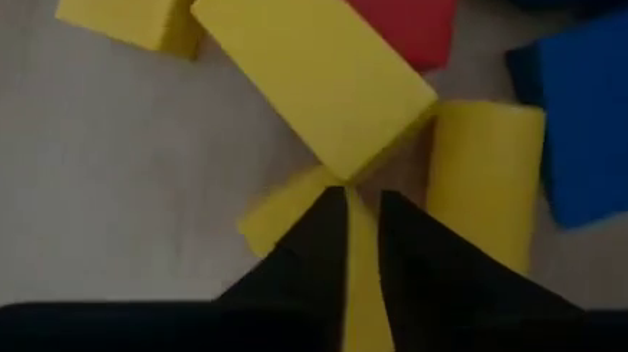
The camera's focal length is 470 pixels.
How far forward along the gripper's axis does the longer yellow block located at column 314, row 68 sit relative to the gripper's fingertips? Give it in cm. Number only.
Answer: 1.2
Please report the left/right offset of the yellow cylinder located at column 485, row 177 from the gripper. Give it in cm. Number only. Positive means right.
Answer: 3.4
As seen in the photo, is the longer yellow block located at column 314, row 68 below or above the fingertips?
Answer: above
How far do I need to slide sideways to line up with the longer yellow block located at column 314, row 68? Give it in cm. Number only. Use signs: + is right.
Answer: -1.1
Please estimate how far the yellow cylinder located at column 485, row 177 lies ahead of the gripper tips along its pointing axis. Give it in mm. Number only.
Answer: 14
